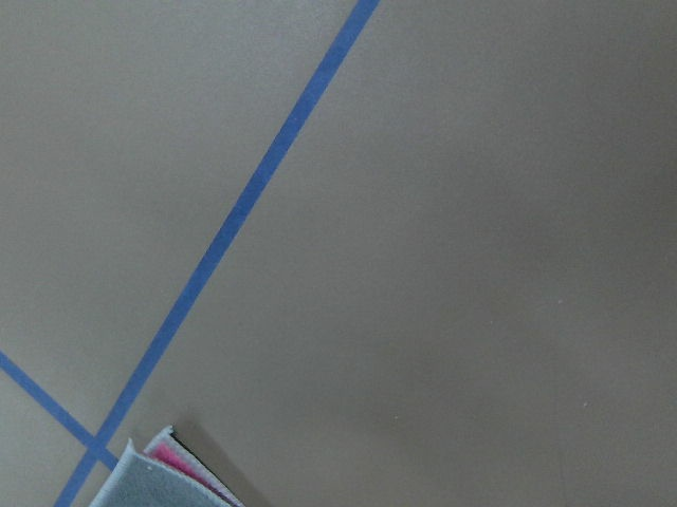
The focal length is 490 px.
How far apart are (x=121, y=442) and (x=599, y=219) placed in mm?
305

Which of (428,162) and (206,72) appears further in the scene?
(206,72)

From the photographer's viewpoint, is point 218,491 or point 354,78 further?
point 218,491

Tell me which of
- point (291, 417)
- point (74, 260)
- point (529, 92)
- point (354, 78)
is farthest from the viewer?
point (74, 260)

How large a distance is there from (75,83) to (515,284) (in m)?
0.29

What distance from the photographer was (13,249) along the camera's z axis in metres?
0.33

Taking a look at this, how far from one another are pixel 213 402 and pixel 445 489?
0.458ft

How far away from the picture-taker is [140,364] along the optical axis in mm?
302

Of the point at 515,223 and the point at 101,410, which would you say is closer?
the point at 515,223

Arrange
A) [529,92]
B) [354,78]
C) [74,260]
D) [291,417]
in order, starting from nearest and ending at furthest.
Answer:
[529,92] → [354,78] → [291,417] → [74,260]

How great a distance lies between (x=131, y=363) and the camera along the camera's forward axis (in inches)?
11.97

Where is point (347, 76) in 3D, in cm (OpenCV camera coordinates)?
(0.5, -9.3, 25.8)

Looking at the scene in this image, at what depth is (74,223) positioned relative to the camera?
31.1 cm

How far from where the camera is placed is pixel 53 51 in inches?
12.15

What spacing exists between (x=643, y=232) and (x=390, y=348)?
13.3 cm

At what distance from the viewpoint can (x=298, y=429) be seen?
0.28 meters

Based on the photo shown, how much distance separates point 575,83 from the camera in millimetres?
228

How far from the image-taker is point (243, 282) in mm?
280

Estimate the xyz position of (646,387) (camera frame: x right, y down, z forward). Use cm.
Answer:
(14.4, 6.4, 22.8)

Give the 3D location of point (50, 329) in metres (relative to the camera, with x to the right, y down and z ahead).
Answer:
(-0.190, 0.051, 0.321)

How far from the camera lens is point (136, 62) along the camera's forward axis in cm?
29.2

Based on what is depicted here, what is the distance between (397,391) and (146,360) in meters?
0.15

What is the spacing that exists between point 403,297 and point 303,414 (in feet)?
0.29
